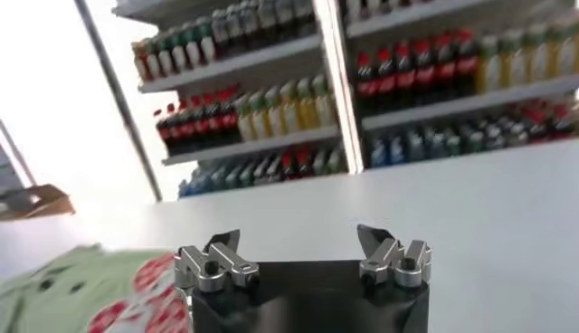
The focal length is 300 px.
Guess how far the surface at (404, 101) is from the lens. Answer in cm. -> 117.7 cm.
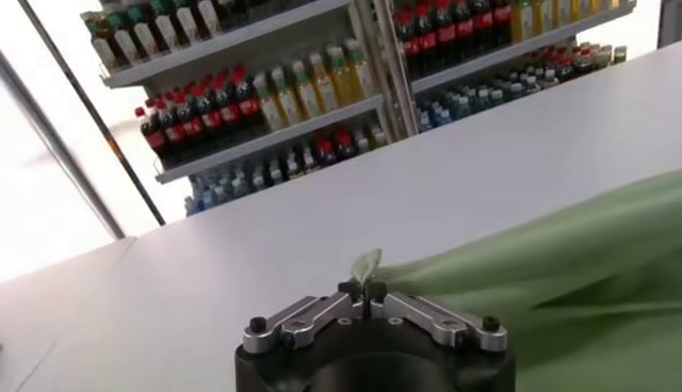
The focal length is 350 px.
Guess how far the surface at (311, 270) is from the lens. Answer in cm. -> 39.0 cm.
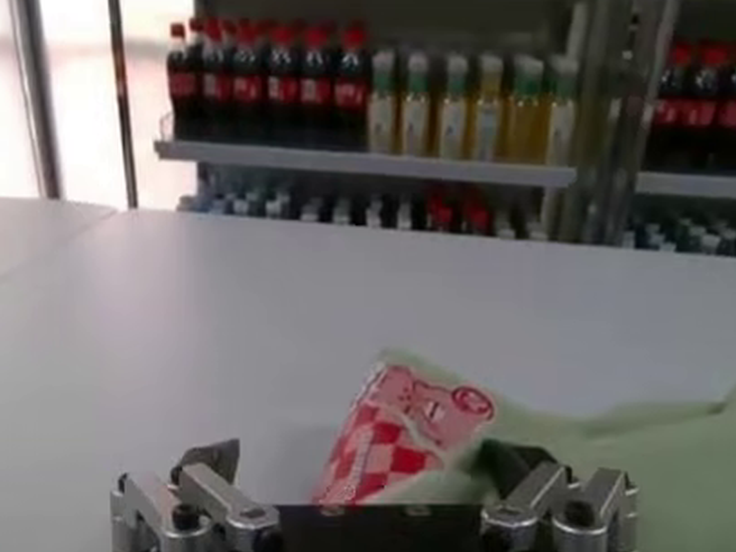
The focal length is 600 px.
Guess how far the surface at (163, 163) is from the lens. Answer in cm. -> 181.2 cm.
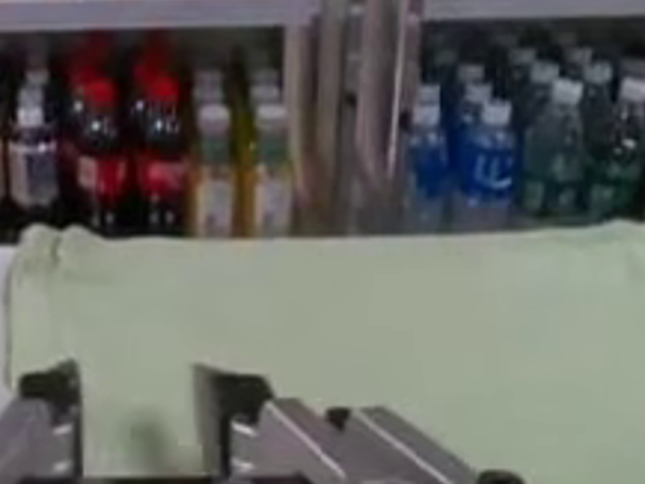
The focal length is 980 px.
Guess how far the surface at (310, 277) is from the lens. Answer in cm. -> 42.2 cm.
